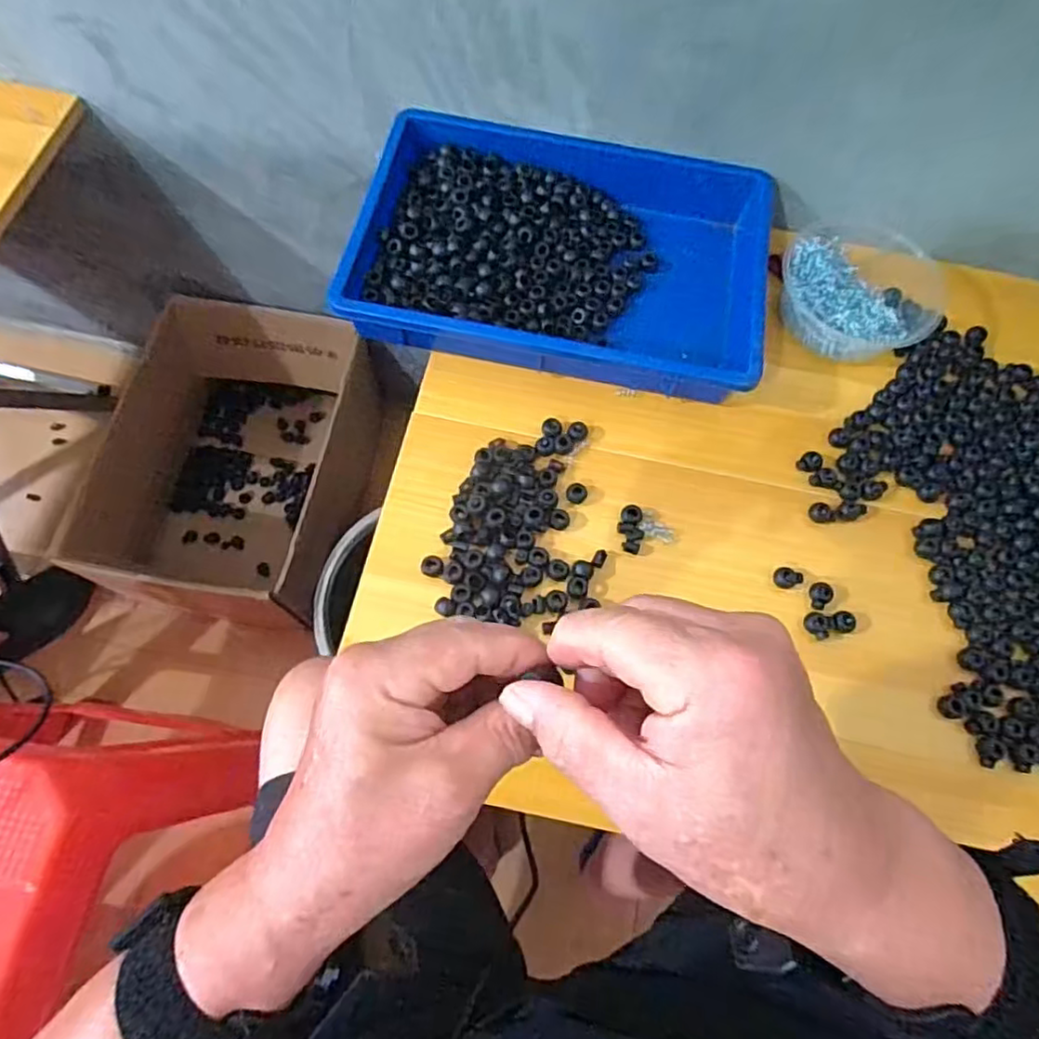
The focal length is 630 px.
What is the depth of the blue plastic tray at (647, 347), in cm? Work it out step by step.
Endpoints: (355, 220), (766, 294)
Actual size ≈ 38.6 cm
Size in pixels = sqrt((766 - 355)^2 + (294 - 220)^2) = 418 px
Depth = focal length * actual size / size in pixels = 630 * 38.6 / 418 = 58.2 cm
